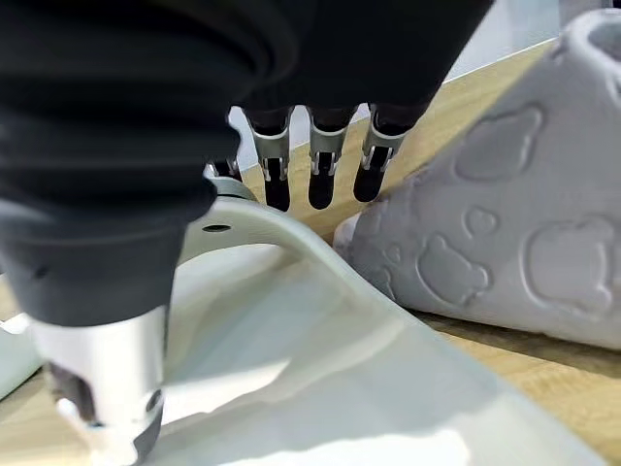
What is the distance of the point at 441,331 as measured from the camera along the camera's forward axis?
0.13 meters

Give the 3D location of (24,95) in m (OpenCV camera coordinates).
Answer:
(-0.036, -0.020, 0.040)

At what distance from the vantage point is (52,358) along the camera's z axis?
0.06 metres

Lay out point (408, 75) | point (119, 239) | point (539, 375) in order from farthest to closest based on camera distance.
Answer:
point (539, 375)
point (408, 75)
point (119, 239)

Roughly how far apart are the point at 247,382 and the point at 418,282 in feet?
0.28

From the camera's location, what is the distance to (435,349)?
11.5 cm

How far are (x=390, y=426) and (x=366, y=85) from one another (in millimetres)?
103

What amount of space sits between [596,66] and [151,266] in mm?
105

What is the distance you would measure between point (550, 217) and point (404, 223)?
2.18 inches

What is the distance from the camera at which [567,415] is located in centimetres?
9.6

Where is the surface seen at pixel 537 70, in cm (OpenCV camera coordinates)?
(6.1, -4.5, 7.8)

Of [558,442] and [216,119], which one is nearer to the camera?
[216,119]

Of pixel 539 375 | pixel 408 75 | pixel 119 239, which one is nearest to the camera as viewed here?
pixel 119 239

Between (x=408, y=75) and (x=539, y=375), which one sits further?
(x=539, y=375)

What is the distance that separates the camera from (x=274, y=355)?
0.452 feet

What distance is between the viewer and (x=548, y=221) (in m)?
0.09

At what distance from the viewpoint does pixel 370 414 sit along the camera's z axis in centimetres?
10.6

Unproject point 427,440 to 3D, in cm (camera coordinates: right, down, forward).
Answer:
(4.1, 6.0, 9.5)

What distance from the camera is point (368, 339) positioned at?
0.417ft

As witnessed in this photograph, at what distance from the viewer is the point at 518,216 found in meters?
0.09

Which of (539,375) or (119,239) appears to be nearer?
(119,239)

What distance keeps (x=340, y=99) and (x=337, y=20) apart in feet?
0.08
